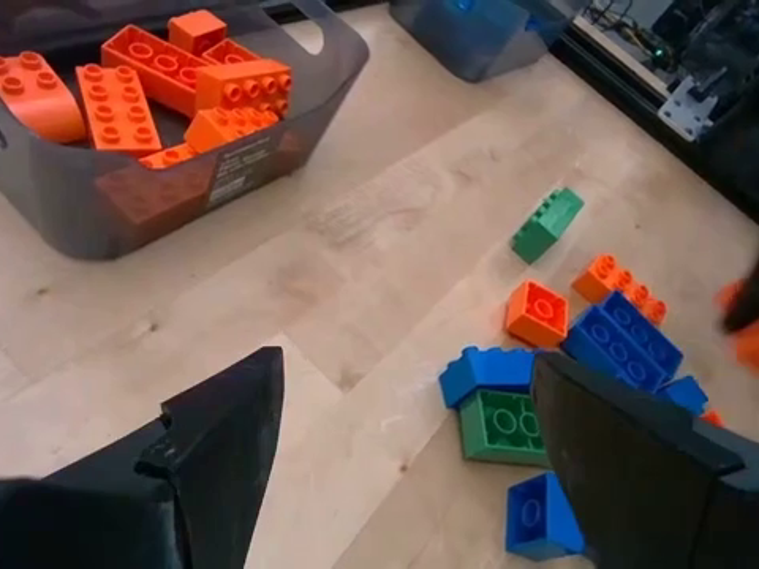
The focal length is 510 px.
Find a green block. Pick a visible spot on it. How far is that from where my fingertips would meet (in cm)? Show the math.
Where the fingertips would meet: pixel (409, 379), depth ≈ 11.0 cm
Green block: pixel (500, 425), depth ≈ 27.3 cm
Ahead = object depth − fingertip depth = 27.3 − 11.0 = 16.3 cm
Right of the fingertips ≈ 6.4 cm
Down from the fingertips ≈ 5.4 cm
Distance = √(ahead² + right² + down²) = √(16.3² + 6.4² + 5.4²) = 18.3 cm
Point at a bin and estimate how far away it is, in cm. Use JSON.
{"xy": [67, 184], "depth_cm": 20.0}
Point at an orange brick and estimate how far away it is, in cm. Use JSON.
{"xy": [21, 78], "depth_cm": 26.2}
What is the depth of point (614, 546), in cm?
7.8
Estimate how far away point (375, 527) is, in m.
0.233
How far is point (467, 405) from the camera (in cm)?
27.4
